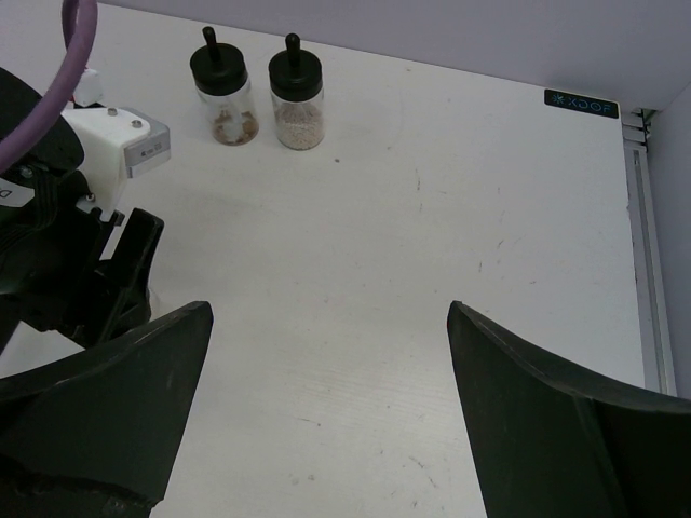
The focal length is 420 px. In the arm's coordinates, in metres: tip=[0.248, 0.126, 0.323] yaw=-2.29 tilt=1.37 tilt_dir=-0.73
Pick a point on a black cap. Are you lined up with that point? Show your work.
Black cap: at (294, 67)
Where the gripper would land if lowered straight down: (333, 423)
Gap right in the picture: about -0.050 m
Gap up in the picture: about 0.363 m
Picture right, in the arm's axes = (cos(yaw), sin(yaw)) = (cos(-2.29), sin(-2.29)) = (-0.659, -0.752)
Picture up, in the arm's axes = (-sin(yaw), cos(yaw)) = (0.752, -0.659)
Move = gap right * picture right + gap up * picture up = -0.050 * (-0.659, -0.752) + 0.363 * (0.752, -0.659) = (0.306, -0.202) m
Goal = tip + move = (0.248, 0.126) + (0.306, -0.202) = (0.554, -0.076) m
Length of the move = sqrt(0.306^2 + (-0.202)^2) = 0.367 m
Lined up (within 0.02 m)? 0.367 >= 0.02, so no
